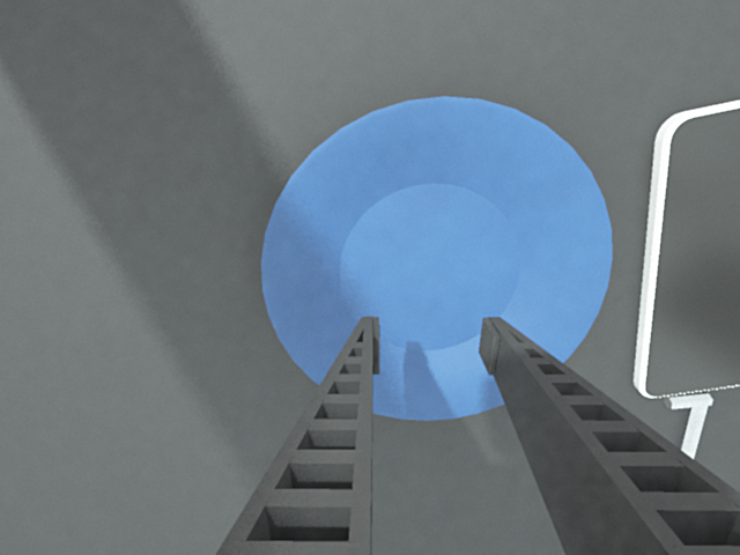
Horizontally speaking, is the plate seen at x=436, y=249 right of the tool tip? Reply YES or NO. YES
which way to nudge the arm for the hex key, left or right right
The gripper needs to line up with the phone; what side-to-side move does that take? right by 139mm
By how much, and which way, is point x=275, y=36 off to the side of the gripper? left by 65mm
what sideways move puts the gripper in line with point x=187, y=60? left by 104mm
Is point x=652, y=174 on the gripper's right or left side? right
